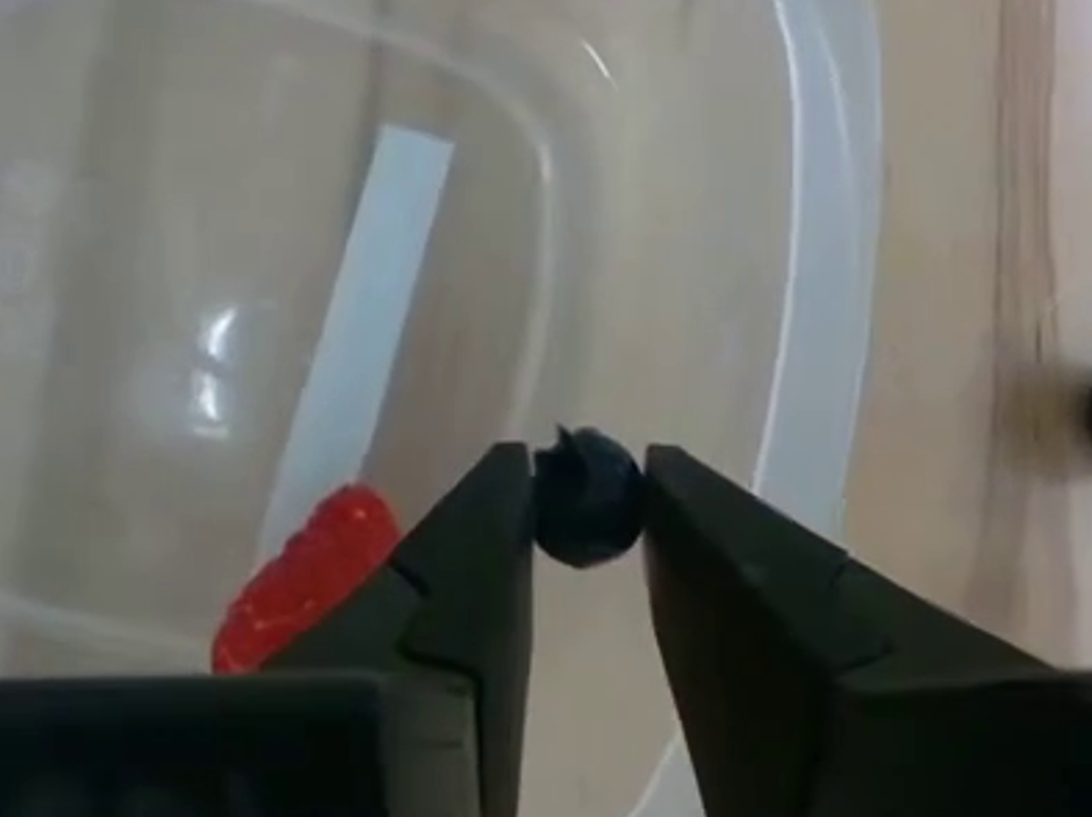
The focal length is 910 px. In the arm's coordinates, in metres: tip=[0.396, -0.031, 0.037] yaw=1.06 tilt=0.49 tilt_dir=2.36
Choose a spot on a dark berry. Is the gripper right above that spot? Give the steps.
Dark berry: pixel (586, 499)
Spot straight below the gripper: (608, 484)
Offset right in the image: about -0.004 m
Offset up in the image: about -0.001 m
Image right, in the arm's axes = (cos(yaw), sin(yaw)) = (cos(1.06), sin(1.06)) = (0.489, 0.872)
Image up, in the arm's axes = (-sin(yaw), cos(yaw)) = (-0.872, 0.489)
Move = offset right * image right + offset up * image up = -0.004 * (0.489, 0.872) + (-0.001) * (-0.872, 0.489) = (-0.001, -0.004) m
New position = tip + move = (0.396, -0.031) + (-0.001, -0.004) = (0.395, -0.035) m
Distance to move = sqrt((-0.001)^2 + (-0.004)^2) = 0.004 m
Lined up (within 0.02 m)? 0.004 < 0.02, so yes
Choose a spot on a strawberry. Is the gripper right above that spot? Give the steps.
Strawberry: pixel (311, 580)
Spot straight below the gripper: (608, 484)
Offset right in the image: about -0.036 m
Offset up in the image: about -0.013 m
Image right, in the arm's axes = (cos(yaw), sin(yaw)) = (cos(1.06), sin(1.06)) = (0.489, 0.872)
Image up, in the arm's axes = (-sin(yaw), cos(yaw)) = (-0.872, 0.489)
Move = offset right * image right + offset up * image up = -0.036 * (0.489, 0.872) + (-0.013) * (-0.872, 0.489) = (-0.006, -0.038) m
New position = tip + move = (0.396, -0.031) + (-0.006, -0.038) = (0.390, -0.069) m
Distance to move = sqrt((-0.006)^2 + (-0.038)^2) = 0.038 m
Lined up (within 0.02 m)? 0.038 >= 0.02, so no
